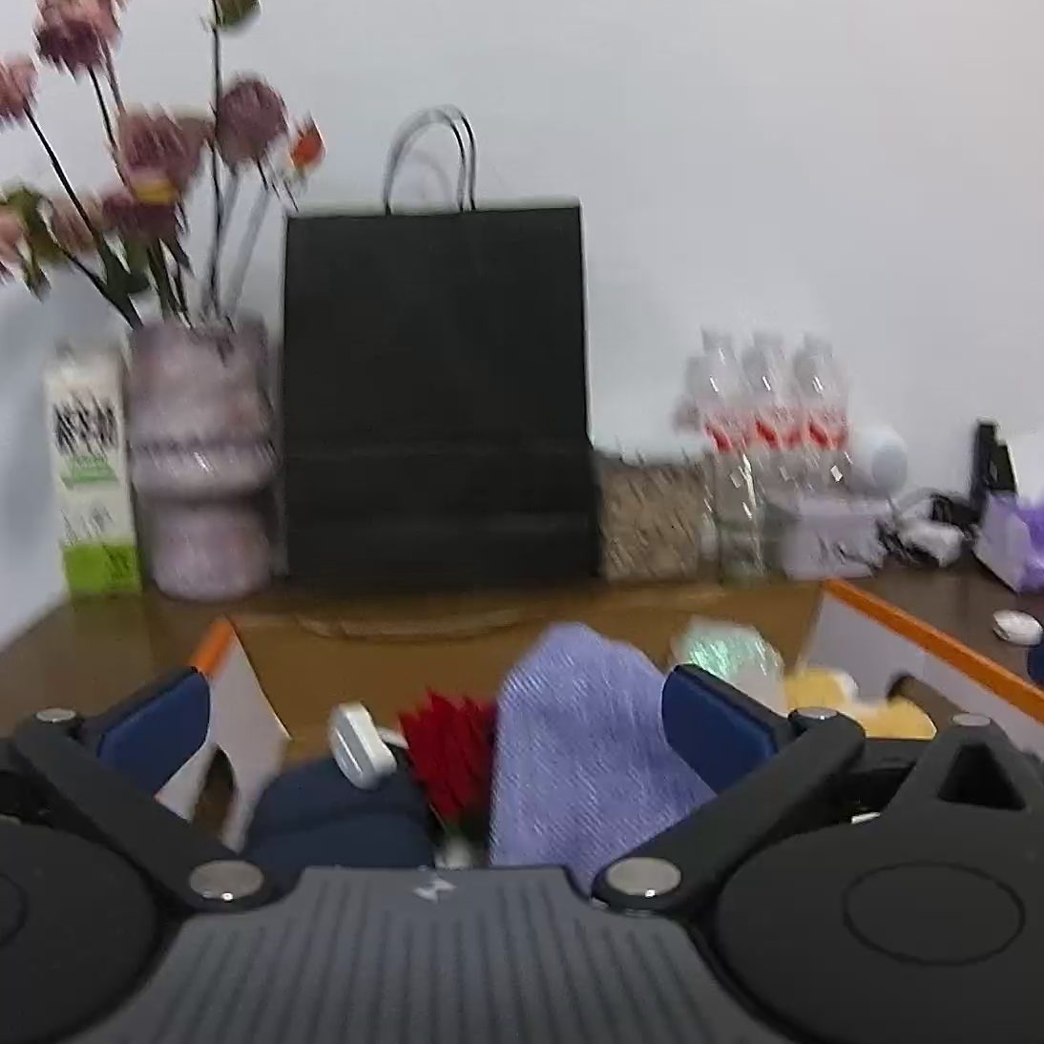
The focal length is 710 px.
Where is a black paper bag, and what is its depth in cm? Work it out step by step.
Position in the image: (434, 337)
Edges: (283, 358), (584, 342)
Size in the image = √((584 − 283)² + (358 − 342)²) = 301 px
Physical size ≈ 24.3 cm
Depth = focal length × physical size / size in the image = 710 × 24.3 / 301 = 57.3 cm
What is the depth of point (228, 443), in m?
0.564
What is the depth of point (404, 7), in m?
0.598
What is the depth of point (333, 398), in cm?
56.7
